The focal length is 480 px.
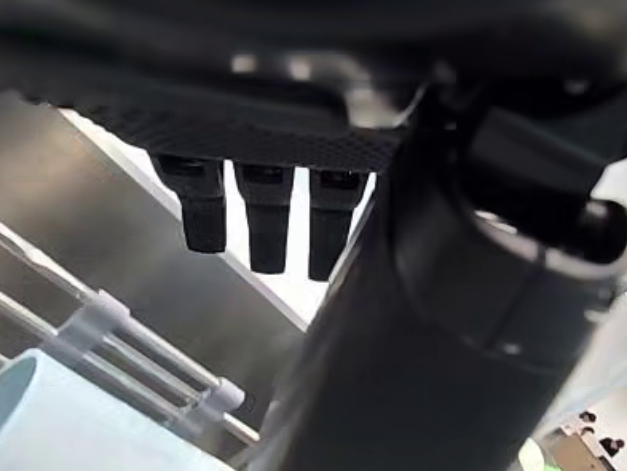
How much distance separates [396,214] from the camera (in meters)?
0.061

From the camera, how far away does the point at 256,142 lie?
85 mm

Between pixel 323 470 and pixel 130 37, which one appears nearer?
pixel 130 37

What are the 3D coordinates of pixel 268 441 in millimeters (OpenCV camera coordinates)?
(-8, 35, 80)

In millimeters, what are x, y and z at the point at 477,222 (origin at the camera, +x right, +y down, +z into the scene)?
(18, -1, 52)

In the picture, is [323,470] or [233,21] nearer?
[233,21]

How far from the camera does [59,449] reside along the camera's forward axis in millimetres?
172

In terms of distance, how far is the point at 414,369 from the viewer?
6.0 centimetres

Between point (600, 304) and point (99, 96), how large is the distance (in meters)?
0.063

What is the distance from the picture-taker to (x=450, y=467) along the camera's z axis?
0.064 meters

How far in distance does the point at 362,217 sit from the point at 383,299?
0.061 ft

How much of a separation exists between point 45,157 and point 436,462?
0.373 m

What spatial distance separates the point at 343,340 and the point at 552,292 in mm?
27

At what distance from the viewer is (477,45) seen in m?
0.048

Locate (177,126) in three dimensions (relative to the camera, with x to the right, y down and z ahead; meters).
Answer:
(-0.021, -0.016, 0.078)

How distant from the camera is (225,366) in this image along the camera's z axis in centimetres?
43.1

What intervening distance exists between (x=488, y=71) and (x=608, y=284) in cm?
2.7

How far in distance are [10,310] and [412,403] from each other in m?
0.233

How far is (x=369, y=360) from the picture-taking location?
0.204ft

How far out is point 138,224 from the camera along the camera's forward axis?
0.390 meters
